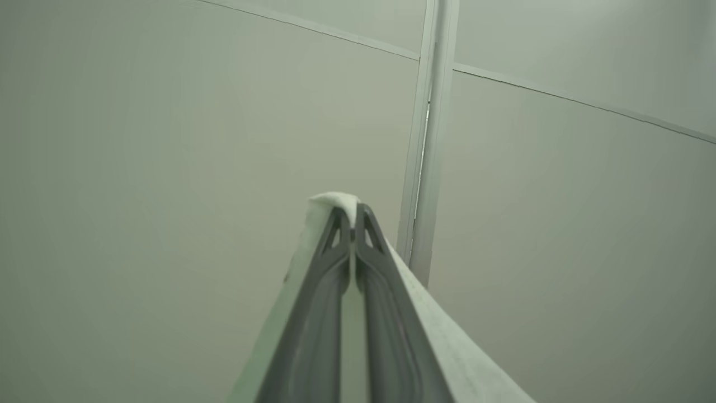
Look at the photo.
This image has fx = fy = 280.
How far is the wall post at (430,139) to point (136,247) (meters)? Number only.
0.559
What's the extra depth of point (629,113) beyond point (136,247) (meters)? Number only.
0.180
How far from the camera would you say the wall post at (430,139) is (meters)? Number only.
0.564
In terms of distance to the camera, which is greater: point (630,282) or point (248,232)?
point (630,282)
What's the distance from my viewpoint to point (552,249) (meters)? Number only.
0.592
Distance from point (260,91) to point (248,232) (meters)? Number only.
0.257
